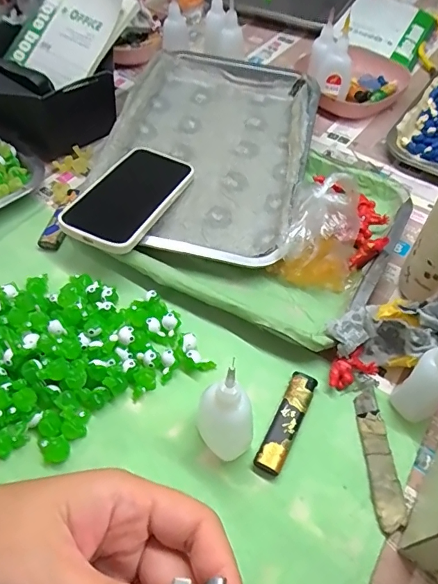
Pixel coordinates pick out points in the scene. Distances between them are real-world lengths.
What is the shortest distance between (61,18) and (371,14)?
515 millimetres

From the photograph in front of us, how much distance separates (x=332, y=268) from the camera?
1.319 feet

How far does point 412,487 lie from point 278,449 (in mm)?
95

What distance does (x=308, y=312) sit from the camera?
1.274 ft

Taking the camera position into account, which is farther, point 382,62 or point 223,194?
point 382,62

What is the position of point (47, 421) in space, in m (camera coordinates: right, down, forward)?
(-0.124, 0.093, 0.318)

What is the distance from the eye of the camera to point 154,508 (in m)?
0.173

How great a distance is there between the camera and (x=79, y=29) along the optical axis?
557 mm

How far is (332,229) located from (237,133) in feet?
0.691

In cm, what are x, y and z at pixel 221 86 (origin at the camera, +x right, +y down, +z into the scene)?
(0.4, -27.0, 58.2)

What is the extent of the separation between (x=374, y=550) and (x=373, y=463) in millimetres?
54

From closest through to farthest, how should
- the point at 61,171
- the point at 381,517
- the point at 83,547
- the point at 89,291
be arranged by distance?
the point at 83,547 → the point at 381,517 → the point at 89,291 → the point at 61,171

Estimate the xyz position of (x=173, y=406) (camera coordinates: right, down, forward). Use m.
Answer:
(-0.035, 0.087, 0.334)

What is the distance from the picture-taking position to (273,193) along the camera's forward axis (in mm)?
471

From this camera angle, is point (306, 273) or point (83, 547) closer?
point (83, 547)

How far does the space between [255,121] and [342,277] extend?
0.823ft

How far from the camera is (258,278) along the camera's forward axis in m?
0.415

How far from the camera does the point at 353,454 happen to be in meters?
0.317

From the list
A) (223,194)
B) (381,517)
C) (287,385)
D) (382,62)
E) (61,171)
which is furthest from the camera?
(382,62)

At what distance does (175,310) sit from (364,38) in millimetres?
583

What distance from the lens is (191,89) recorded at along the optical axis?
57.6 cm

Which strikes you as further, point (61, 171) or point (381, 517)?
point (61, 171)

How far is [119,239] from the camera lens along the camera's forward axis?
0.383 metres
